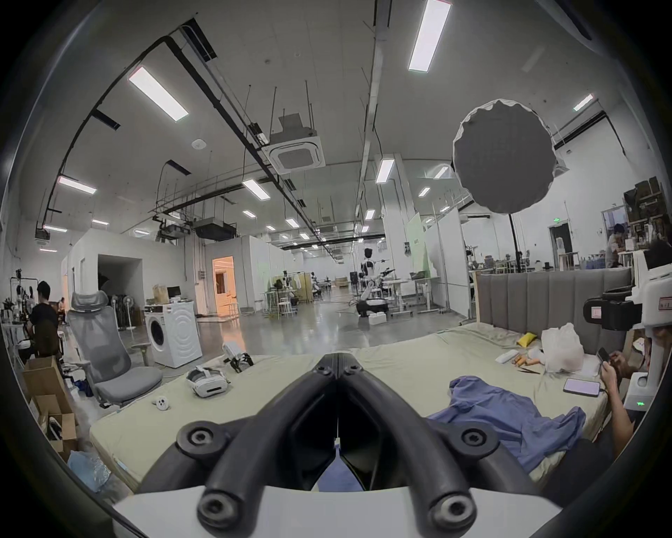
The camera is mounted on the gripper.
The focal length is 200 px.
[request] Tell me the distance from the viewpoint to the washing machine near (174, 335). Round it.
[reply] 1.90 m
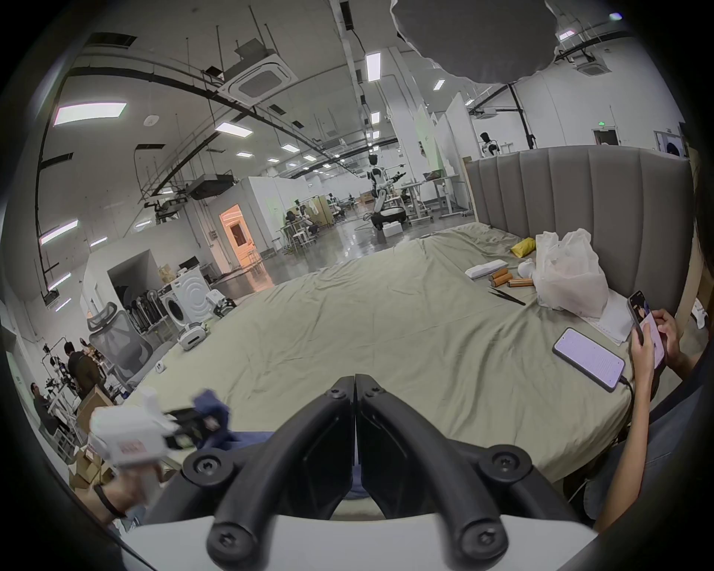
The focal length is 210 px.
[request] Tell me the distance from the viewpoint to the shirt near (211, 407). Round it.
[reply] 0.26 m
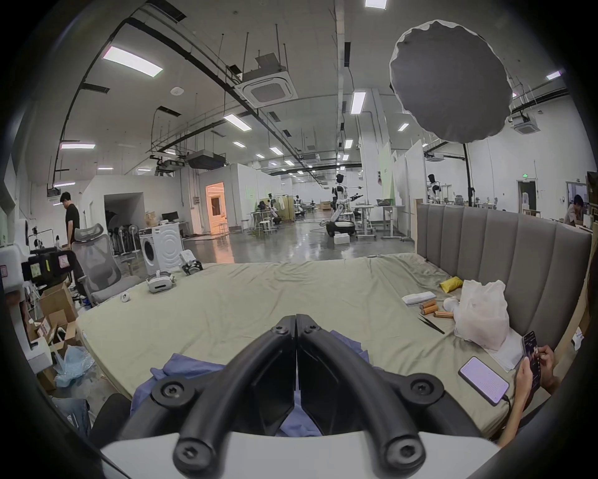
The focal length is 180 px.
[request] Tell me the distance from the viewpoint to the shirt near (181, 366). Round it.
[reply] 0.35 m
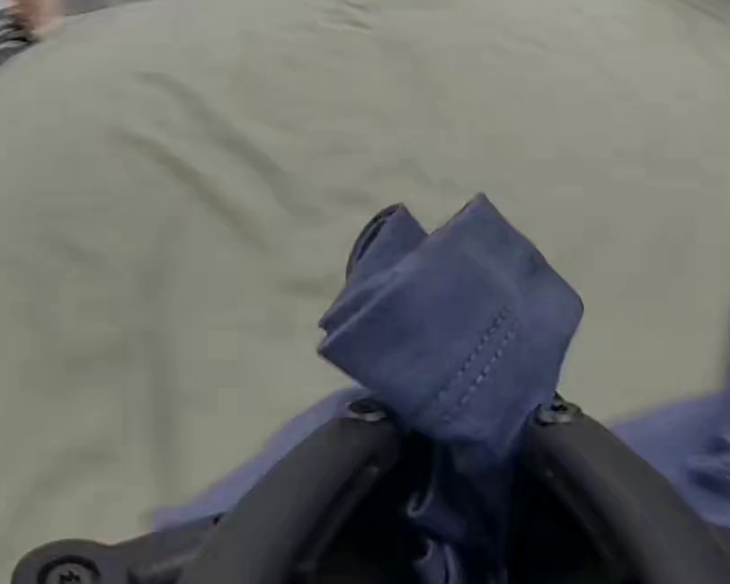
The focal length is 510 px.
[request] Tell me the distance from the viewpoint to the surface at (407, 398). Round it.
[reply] 0.09 m
